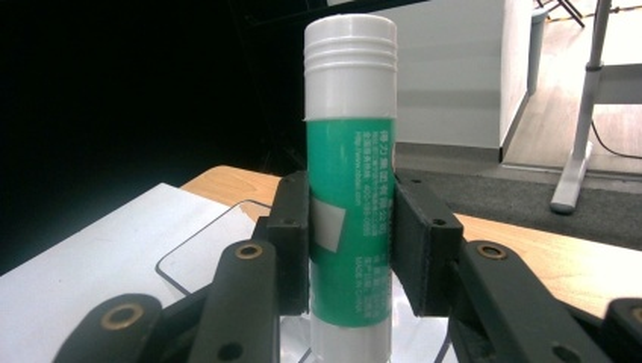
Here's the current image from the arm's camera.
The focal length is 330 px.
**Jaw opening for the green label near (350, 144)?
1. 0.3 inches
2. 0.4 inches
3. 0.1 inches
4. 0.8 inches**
4.

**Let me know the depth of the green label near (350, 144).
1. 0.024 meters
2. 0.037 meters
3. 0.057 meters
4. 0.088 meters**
4.

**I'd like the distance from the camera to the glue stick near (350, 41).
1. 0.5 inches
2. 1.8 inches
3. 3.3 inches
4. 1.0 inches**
3.

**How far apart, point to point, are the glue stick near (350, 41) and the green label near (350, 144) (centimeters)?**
2.7 centimeters

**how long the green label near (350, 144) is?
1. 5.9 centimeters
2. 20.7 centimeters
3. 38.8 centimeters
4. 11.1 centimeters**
1.

